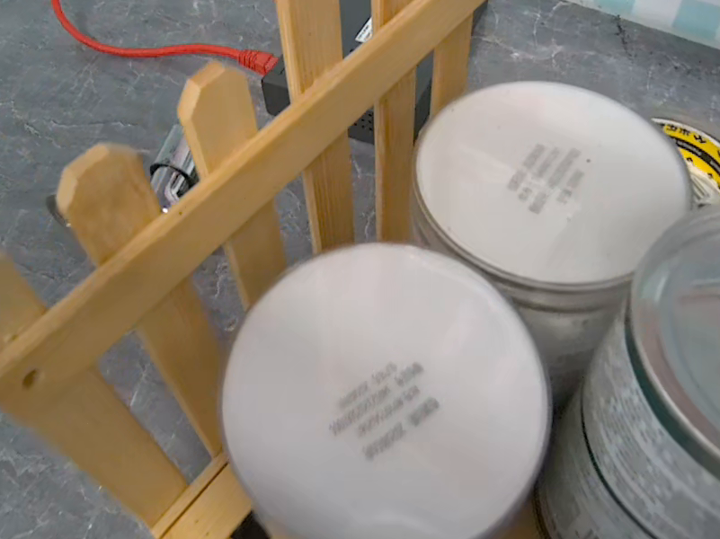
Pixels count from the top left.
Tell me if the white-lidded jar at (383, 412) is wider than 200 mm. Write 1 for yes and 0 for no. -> 0
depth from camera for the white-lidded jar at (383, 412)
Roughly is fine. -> 6 in, roughly.
